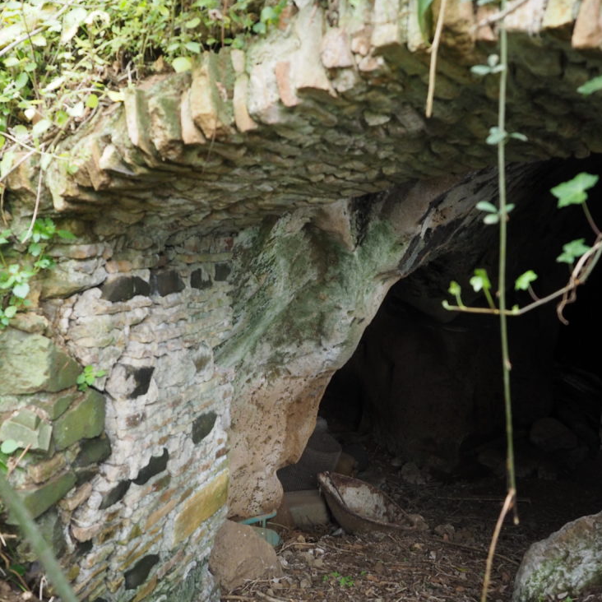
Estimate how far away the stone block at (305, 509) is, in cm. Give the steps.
Edges: (281, 507), (327, 508)
Real span: about 33.5 cm
Span in the image = sqrt((327 - 281)^2 + (508 - 507)^2) = 46 px
Focal length: about 640 px
Depth = focal length * real span / span in the image = 640 * 33.5 / 46 = 466.1 cm
